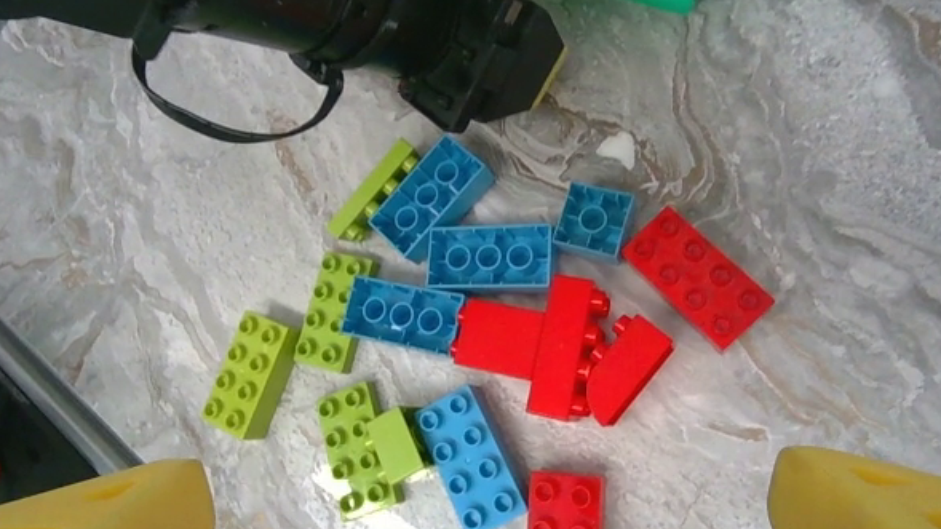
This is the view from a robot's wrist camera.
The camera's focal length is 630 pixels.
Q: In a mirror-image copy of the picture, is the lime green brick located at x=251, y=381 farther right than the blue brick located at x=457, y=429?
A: Yes
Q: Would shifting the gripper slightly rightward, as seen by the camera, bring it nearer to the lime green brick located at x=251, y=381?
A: No
